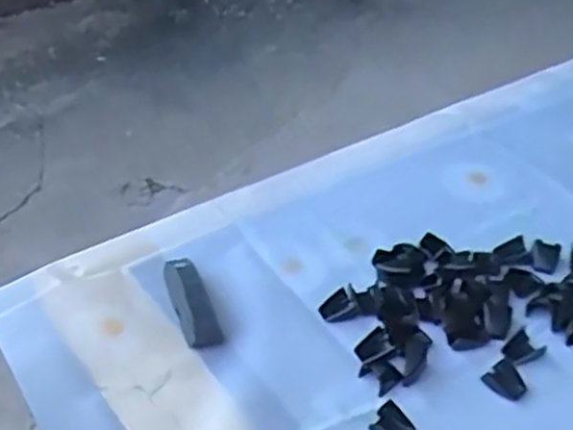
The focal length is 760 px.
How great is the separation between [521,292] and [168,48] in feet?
3.807

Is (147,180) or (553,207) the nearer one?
(553,207)

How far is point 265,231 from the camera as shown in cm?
54.8

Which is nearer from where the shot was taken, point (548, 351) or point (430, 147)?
point (548, 351)

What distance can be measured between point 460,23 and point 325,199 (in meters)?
1.319

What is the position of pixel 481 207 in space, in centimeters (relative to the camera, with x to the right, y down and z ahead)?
(14.3, -0.5, 58.1)

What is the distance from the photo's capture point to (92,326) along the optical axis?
0.466m

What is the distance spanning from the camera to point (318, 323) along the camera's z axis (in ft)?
1.583

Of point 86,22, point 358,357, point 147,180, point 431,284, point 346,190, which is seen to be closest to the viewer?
point 358,357

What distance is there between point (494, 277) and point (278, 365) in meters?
0.162

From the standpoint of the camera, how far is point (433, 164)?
610 millimetres

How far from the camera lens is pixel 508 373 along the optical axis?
1.491 feet

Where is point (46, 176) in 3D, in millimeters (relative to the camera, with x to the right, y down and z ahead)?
(-423, -68, 1328)

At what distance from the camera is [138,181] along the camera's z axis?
52.97 inches

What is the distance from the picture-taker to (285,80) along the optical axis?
5.207 feet

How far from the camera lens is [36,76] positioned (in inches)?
58.63

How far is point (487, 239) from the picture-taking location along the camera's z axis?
561 mm

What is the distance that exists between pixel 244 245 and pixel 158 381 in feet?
0.410

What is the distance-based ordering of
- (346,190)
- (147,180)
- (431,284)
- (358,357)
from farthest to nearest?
(147,180), (346,190), (431,284), (358,357)

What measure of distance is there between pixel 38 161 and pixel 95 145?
0.106 metres

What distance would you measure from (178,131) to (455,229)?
93.5 centimetres

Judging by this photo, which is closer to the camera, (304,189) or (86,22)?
(304,189)

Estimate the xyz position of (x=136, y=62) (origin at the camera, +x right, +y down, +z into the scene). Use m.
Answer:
(-0.303, -0.305, 1.540)
